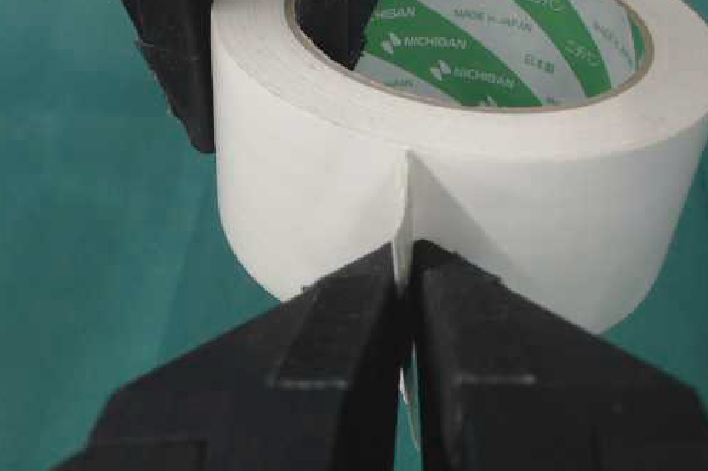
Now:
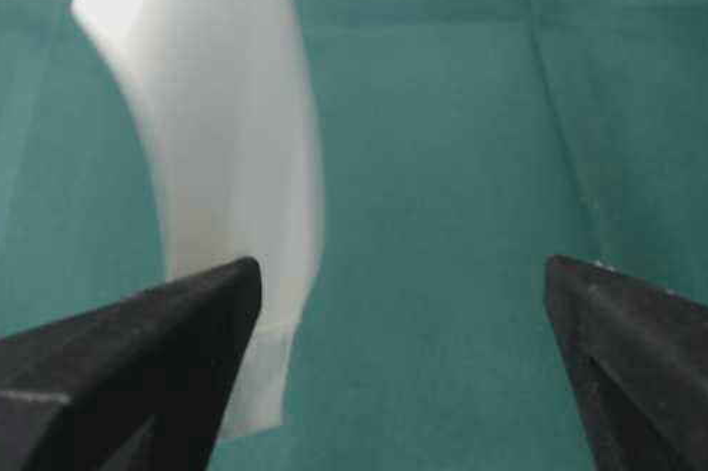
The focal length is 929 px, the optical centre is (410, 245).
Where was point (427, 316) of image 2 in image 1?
out of view
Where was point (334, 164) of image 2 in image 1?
hidden
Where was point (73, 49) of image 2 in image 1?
hidden
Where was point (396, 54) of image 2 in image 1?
hidden
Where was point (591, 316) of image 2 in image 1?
on the gripper
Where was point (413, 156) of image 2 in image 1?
hidden
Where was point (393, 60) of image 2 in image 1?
hidden
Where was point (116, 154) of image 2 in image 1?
hidden
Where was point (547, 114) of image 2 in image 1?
out of view
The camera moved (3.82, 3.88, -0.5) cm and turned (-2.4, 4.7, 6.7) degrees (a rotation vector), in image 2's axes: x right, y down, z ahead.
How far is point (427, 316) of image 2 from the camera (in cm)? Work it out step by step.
Same point in image 1: out of view, so can't triangulate
Estimated depth ≈ 35.3 cm
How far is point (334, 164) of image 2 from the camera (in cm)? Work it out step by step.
Same point in image 1: hidden, so can't triangulate
Estimated depth ≈ 40.4 cm
